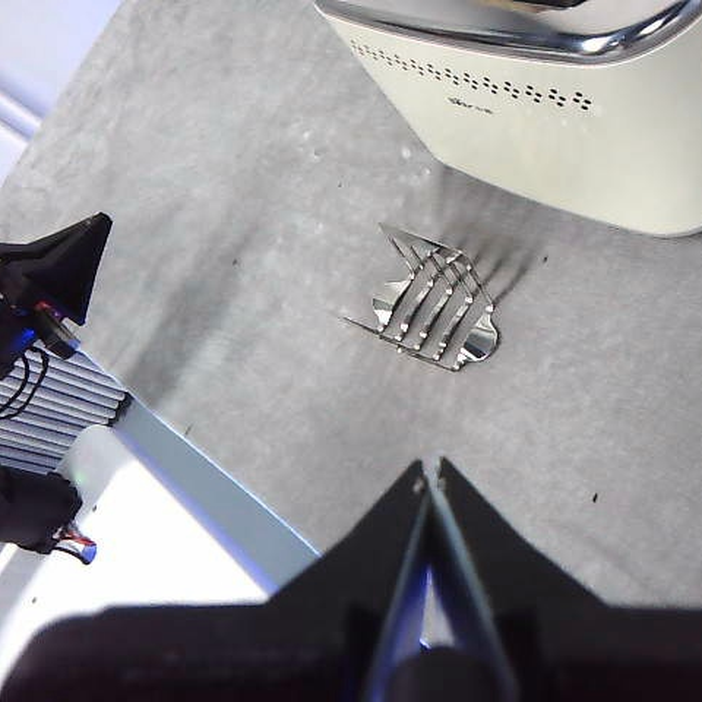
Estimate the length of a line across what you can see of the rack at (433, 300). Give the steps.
Physical size ≈ 8.4 cm
Edge pixels: (409, 355), (456, 249)
Apparent size = sqrt((456 - 409)^2 + (355 - 249)^2) = 116 px
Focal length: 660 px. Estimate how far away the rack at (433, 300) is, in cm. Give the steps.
Distance = focal length * physical size / apparent size = 660 * 8.4 / 116 = 47.8 cm
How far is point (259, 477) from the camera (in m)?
0.506
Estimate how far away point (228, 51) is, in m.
0.725
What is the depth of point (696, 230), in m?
0.391
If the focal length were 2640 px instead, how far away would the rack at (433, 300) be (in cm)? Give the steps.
Distance = focal length * physical size / apparent size = 2640 * 8.4 / 116 = 191.2 cm
